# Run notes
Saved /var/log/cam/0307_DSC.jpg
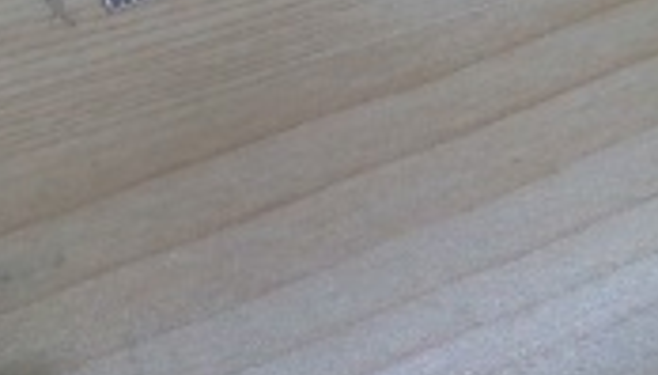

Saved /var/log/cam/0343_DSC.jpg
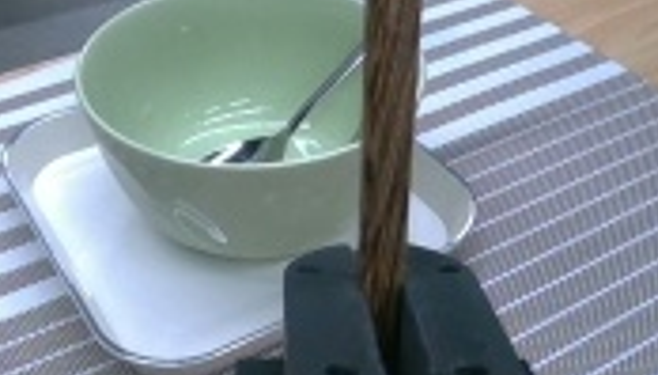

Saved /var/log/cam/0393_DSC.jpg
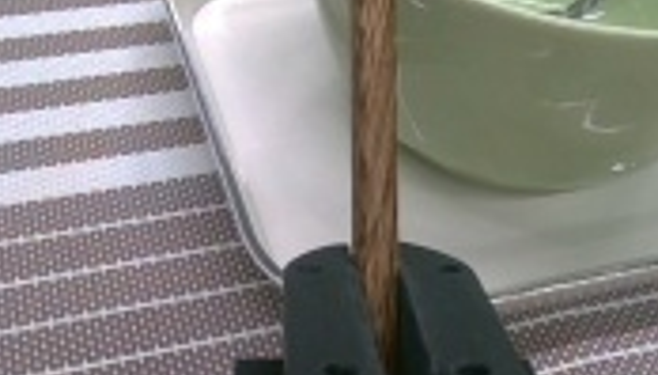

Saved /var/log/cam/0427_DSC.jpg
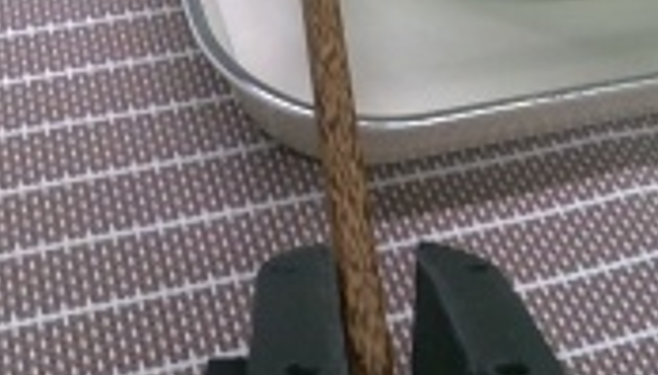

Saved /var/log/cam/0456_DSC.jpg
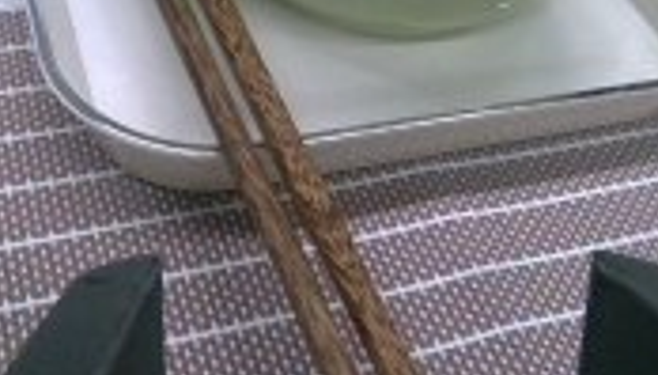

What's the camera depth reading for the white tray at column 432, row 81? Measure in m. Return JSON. {"estimate_m": 0.181}
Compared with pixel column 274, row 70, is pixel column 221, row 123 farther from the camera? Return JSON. {"estimate": false}
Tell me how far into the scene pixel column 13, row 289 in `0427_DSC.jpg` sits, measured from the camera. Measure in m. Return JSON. {"estimate_m": 0.124}
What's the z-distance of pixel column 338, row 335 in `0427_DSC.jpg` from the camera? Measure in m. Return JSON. {"estimate_m": 0.084}
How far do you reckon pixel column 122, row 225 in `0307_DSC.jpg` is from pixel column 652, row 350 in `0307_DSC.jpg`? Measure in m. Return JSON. {"estimate_m": 0.072}
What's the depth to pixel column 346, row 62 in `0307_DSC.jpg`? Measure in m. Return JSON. {"estimate_m": 0.128}
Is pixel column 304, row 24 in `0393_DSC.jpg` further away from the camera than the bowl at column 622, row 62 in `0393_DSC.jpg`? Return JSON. {"estimate": true}
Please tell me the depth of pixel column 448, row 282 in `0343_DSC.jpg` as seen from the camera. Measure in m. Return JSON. {"estimate_m": 0.099}
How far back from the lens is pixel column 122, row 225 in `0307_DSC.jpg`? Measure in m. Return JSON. {"estimate_m": 0.113}
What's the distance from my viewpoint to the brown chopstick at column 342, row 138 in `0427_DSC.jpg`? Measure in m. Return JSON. {"estimate_m": 0.117}
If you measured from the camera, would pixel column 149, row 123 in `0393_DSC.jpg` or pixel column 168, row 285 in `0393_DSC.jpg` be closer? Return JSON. {"estimate": "pixel column 168, row 285 in `0393_DSC.jpg`"}
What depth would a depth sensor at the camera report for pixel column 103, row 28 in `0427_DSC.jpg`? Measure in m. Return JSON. {"estimate_m": 0.161}
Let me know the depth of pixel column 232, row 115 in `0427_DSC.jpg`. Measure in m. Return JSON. {"estimate_m": 0.150}
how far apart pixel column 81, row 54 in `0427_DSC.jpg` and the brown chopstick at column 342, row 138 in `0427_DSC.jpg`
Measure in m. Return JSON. {"estimate_m": 0.065}
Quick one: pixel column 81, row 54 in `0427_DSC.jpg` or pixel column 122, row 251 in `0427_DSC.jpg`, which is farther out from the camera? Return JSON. {"estimate": "pixel column 81, row 54 in `0427_DSC.jpg`"}
